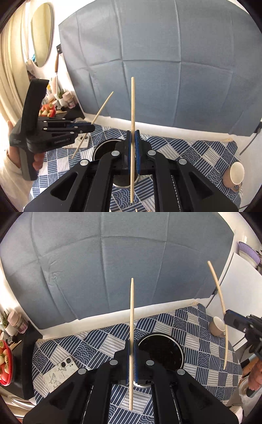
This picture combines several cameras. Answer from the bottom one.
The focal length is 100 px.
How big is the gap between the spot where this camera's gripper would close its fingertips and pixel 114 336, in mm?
249

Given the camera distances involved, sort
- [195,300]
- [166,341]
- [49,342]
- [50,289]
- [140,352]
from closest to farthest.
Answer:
[140,352] < [166,341] < [50,289] < [49,342] < [195,300]

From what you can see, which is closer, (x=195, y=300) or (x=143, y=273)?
(x=143, y=273)

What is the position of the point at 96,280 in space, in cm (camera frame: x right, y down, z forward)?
(-10.9, -12.1, 29.2)

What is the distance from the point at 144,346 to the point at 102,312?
10.91 inches

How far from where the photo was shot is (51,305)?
0.293m

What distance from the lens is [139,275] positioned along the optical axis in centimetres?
32.8

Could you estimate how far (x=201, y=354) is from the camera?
0.336m

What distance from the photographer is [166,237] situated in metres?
0.235

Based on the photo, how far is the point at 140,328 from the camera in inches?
15.85

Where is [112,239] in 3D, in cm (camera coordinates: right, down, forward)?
(-4.8, -21.4, 20.8)

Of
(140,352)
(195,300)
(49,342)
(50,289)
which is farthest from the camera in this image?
(195,300)

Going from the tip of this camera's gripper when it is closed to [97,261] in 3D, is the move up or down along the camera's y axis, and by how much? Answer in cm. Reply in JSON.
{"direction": "up", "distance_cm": 19.9}

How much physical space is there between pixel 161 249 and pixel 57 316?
0.468 meters

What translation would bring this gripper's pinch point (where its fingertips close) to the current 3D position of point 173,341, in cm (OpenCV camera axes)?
(9.2, 1.5, 6.7)

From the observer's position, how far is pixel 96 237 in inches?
7.39

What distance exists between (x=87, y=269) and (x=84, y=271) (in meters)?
0.013

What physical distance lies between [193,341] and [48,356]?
23.82 inches

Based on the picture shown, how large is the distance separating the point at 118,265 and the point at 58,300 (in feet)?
0.799

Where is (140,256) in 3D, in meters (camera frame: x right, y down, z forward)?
(0.031, -0.194, 0.274)

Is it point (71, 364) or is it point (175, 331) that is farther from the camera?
point (175, 331)

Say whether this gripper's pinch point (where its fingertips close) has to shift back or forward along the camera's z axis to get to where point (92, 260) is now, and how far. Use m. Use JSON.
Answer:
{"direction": "forward", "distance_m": 0.106}

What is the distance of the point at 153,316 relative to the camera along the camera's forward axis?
0.452 m

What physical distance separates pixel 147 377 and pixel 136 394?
25.8cm

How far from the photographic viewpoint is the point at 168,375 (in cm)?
6.6

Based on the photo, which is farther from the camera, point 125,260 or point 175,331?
point 175,331

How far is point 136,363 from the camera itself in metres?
0.079
